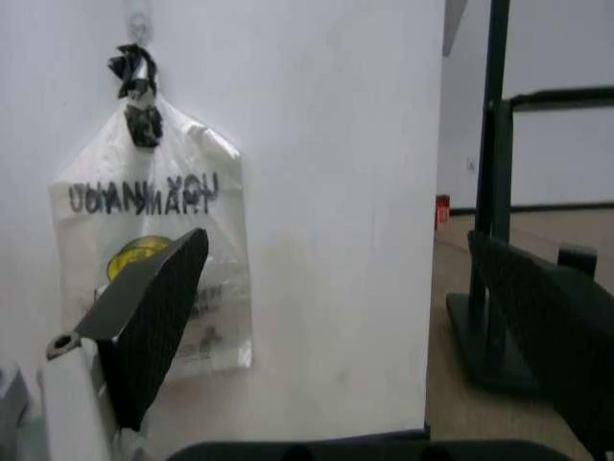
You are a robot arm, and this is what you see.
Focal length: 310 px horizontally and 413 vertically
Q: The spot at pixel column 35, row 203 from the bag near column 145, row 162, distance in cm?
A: around 20.2 centimeters
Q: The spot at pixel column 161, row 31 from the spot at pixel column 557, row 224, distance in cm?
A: around 260.9 centimeters
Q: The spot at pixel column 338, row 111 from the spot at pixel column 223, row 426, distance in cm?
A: around 50.2 centimeters
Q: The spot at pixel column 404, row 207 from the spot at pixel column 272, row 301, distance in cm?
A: around 28.1 centimeters
